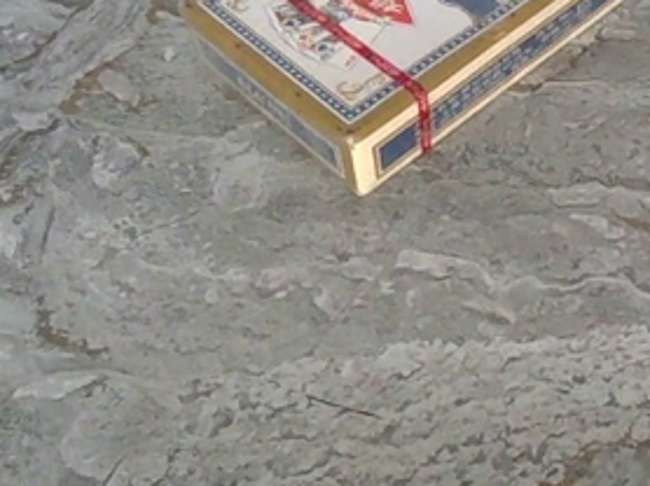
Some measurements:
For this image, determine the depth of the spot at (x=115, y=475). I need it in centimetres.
16.7 centimetres
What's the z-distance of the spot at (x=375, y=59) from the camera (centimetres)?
19.1 centimetres
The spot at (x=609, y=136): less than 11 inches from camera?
Yep
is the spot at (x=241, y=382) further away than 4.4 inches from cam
Yep
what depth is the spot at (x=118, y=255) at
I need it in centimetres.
19.3 centimetres
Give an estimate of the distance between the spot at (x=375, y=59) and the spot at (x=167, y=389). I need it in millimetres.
77 millimetres
